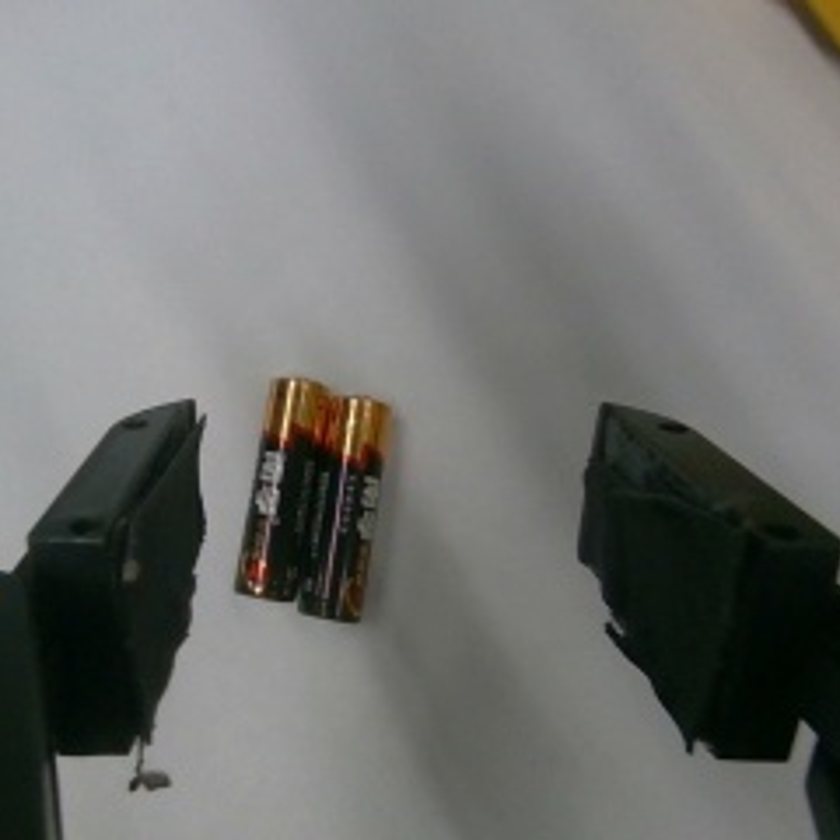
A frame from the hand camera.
- estimated width of the battery at (278, 509): 0.014 metres.
- est. length of the battery at (278, 509): 0.048 metres.
